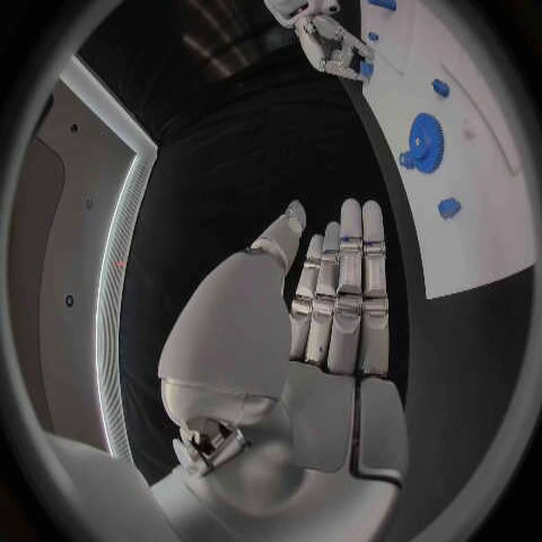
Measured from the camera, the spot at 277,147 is 76 cm away.
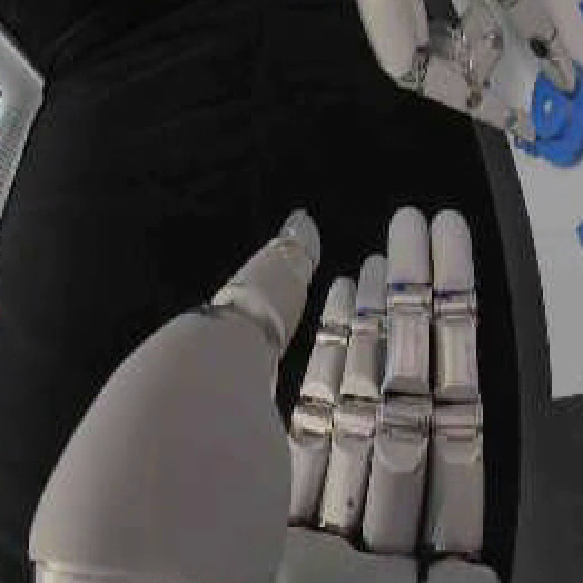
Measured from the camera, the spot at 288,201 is 70 cm away.
